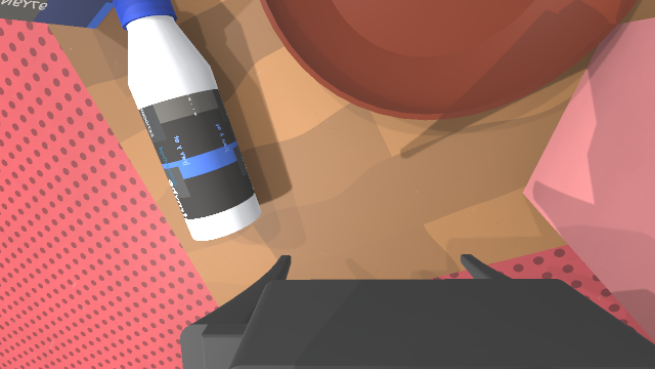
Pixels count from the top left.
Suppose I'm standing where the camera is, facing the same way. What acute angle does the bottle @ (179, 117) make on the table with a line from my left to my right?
Approx. 74 deg.
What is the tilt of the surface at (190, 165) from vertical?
Approx. 73 deg.
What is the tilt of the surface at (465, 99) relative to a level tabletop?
Approx. 44 deg.
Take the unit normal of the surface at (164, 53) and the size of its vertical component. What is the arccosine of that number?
Approx. 43 deg.
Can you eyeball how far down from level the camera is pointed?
Approx. 67 deg.
